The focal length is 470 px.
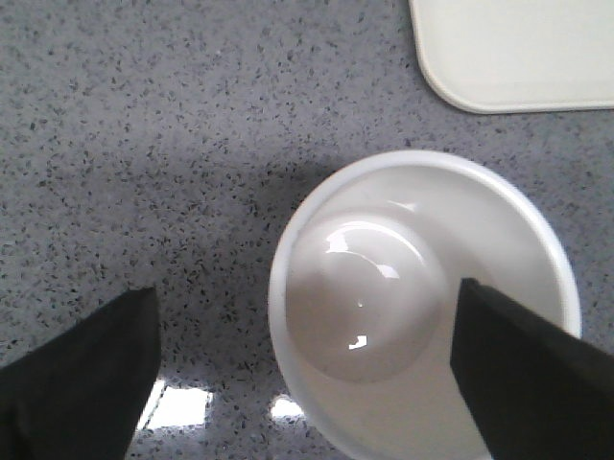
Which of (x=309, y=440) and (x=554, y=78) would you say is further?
(x=554, y=78)

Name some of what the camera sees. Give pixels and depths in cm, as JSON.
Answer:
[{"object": "white mug", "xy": [423, 296], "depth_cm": 22.5}]

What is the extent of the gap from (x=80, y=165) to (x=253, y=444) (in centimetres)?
14.6

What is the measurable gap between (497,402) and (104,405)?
71 mm

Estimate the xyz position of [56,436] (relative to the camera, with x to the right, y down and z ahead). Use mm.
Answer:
(-36, 32, 67)

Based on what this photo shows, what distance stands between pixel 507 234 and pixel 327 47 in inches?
5.40

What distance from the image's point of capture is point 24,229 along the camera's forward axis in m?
0.209

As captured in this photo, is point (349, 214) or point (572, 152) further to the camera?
point (572, 152)

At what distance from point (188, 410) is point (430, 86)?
0.195 metres

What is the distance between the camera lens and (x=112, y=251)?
211 mm

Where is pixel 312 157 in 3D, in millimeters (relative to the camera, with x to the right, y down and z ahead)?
(2, -25, 232)

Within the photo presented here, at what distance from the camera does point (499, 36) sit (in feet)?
0.845

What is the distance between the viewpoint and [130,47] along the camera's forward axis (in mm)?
231

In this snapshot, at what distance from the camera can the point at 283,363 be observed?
132 mm

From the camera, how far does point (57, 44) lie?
22.6cm

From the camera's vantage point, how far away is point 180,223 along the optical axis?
21.8 centimetres

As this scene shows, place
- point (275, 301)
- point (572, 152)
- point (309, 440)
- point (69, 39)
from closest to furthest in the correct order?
1. point (275, 301)
2. point (309, 440)
3. point (69, 39)
4. point (572, 152)

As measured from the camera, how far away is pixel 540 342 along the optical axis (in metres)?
0.078
